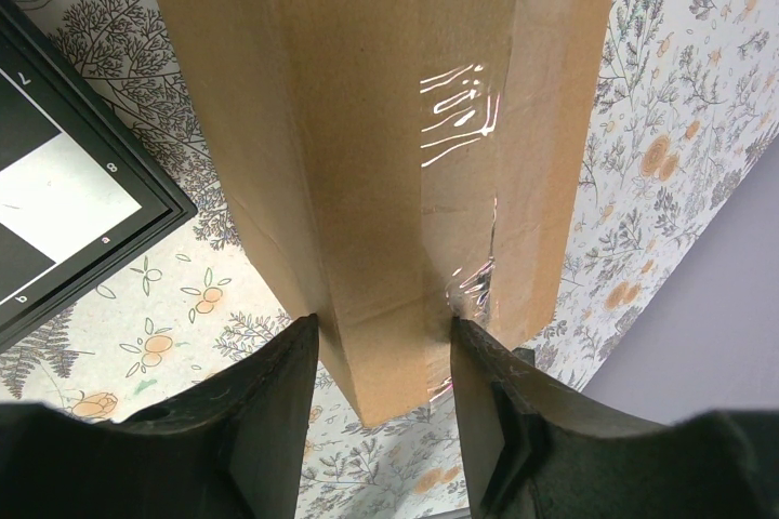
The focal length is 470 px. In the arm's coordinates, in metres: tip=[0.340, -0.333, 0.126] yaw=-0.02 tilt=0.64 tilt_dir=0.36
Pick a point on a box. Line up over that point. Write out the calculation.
Box: pixel (388, 205)
Going straight down, the gripper lands at: (388, 322)
Error right in the image ≈ -0.007 m
Error up in the image ≈ 0.051 m
Image right, in the arm's axes = (cos(yaw), sin(yaw)) = (cos(-0.02), sin(-0.02)) = (1.000, -0.020)
Image up, in the arm's axes = (-sin(yaw), cos(yaw)) = (0.020, 1.000)
Move = error right · image right + error up · image up = -0.007 · (1.000, -0.020) + 0.051 · (0.020, 1.000) = (-0.006, 0.051) m
Goal = tip + move = (0.340, -0.333) + (-0.006, 0.051) = (0.334, -0.282) m
Distance to move = √((-0.006)² + 0.051²) = 0.051 m
Lined up to begin with (within 0.02 m)? 0.051 ≥ 0.02, so no
